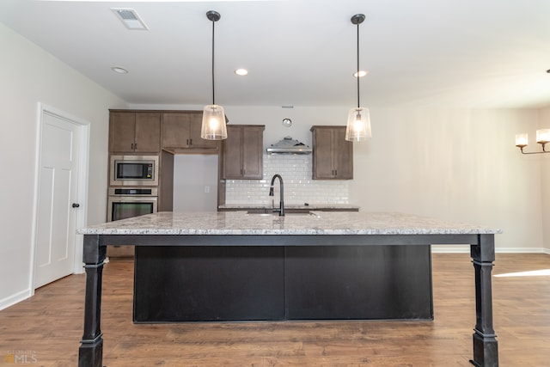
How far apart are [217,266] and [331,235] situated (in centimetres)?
104

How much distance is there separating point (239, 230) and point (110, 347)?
4.26 ft

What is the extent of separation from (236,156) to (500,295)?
3.74 m

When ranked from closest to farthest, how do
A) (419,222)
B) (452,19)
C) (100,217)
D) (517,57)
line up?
(419,222) → (452,19) → (517,57) → (100,217)

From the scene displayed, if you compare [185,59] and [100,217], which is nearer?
[185,59]

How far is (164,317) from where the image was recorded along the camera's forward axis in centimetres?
223

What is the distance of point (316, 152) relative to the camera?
461 centimetres

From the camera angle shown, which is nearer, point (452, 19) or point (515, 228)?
point (452, 19)

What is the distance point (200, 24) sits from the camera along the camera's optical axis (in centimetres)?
250

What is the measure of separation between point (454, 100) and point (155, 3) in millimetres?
4535

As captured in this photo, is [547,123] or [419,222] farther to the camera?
[547,123]

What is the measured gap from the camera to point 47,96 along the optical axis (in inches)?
121

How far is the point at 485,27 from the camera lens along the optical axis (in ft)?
8.26

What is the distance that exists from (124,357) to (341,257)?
168cm

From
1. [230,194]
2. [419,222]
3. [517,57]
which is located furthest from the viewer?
[230,194]

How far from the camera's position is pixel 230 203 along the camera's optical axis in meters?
4.80

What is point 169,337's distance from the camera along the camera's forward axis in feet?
6.73

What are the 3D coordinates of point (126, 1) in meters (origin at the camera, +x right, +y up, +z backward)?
(-1.18, 1.45, -2.22)

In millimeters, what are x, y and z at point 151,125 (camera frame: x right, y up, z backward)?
(-1885, 893, -4258)

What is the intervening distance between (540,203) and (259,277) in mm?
5556

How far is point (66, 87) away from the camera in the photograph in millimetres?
3365

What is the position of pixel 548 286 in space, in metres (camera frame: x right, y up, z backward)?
(3.11, -1.17, -3.17)

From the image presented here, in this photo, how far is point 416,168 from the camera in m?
4.99
